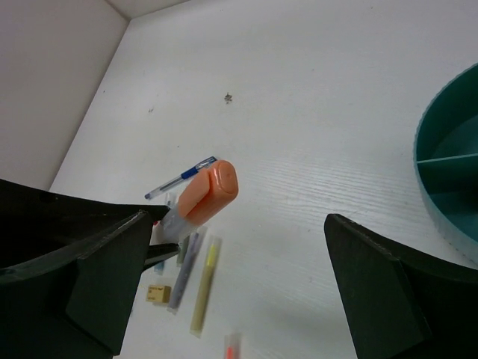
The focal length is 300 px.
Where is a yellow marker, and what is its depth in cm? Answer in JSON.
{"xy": [213, 252], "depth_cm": 37.6}
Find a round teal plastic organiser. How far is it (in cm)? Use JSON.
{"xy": [445, 151], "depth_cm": 25.2}
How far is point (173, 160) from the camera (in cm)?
49.4
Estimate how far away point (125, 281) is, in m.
0.118
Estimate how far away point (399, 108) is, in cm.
31.3
